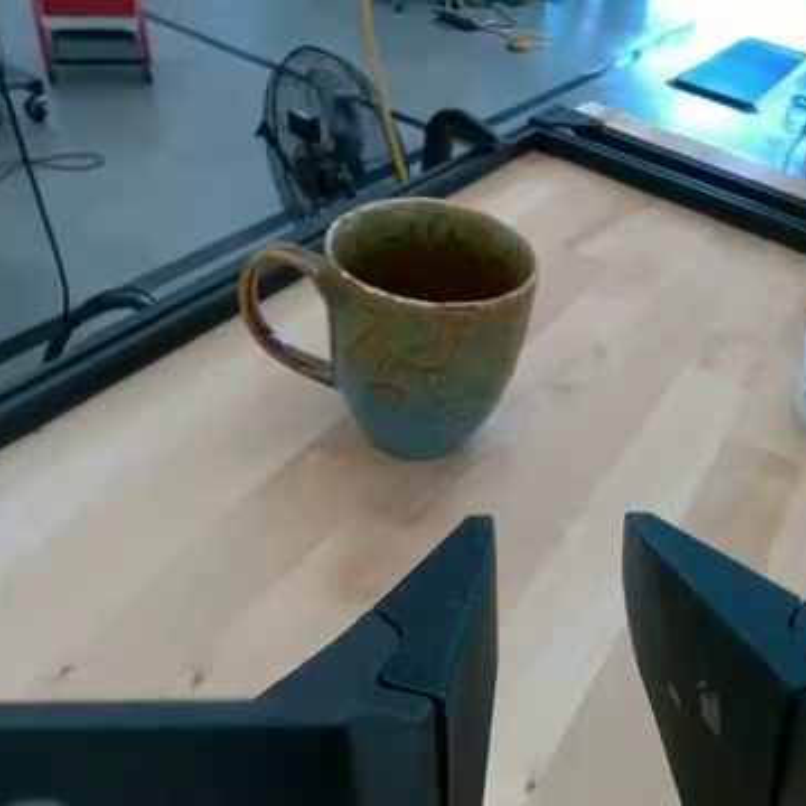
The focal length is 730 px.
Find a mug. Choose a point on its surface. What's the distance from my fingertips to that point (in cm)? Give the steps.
Where the fingertips would meet: pixel (554, 538), depth ≈ 11.0 cm
Mug: pixel (424, 272), depth ≈ 40.0 cm
Forward = object depth - fingertip depth = 40.0 - 11.0 = 29.0 cm
Right of the fingertips ≈ -4.5 cm
Down from the fingertips ≈ -9.5 cm
Straight-line distance = sqrt(forward^2 + right^2 + down^2) = sqrt(29.0^2 + (-4.5)^2 + (-9.5)^2) = 30.8 cm
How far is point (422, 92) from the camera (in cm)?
334.4
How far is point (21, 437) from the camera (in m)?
0.375
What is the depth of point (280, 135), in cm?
188.6
